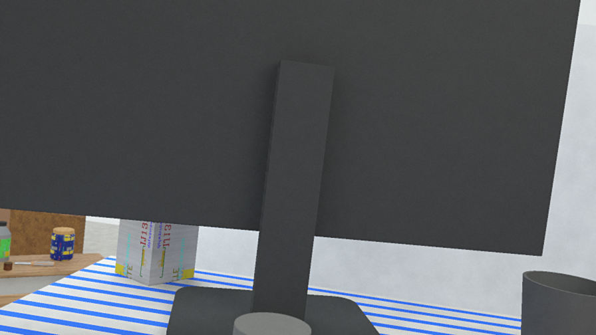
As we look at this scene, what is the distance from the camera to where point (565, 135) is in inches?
37.81

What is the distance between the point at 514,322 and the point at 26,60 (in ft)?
2.11

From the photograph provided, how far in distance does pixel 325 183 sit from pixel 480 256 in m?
0.51

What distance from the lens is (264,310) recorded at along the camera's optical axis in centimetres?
57.4

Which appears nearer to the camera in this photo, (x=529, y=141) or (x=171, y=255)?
(x=529, y=141)

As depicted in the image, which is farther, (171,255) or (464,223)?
(171,255)

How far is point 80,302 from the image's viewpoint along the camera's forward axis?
0.60 metres

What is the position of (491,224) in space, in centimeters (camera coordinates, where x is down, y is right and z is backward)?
(6.5, 21.9, -63.1)

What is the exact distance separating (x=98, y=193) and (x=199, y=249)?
19.66 inches

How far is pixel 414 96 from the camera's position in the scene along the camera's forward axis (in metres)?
0.60

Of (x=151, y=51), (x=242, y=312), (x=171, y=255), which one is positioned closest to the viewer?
(x=151, y=51)

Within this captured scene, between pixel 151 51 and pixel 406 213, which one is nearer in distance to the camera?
pixel 151 51

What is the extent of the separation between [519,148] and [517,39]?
0.12m

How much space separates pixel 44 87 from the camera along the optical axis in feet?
1.80

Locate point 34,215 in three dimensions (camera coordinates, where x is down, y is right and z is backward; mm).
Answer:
(210, -1160, -2458)

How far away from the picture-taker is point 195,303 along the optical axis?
0.61 m

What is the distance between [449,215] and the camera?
2.042 feet

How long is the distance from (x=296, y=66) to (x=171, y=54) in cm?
12.7

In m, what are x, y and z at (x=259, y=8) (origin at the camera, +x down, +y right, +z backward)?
(-0.164, -0.040, -0.573)

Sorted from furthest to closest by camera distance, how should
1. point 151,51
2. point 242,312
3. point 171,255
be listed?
point 171,255 > point 242,312 > point 151,51

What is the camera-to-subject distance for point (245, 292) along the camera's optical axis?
672 mm

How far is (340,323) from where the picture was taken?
604 millimetres

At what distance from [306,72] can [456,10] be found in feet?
0.60
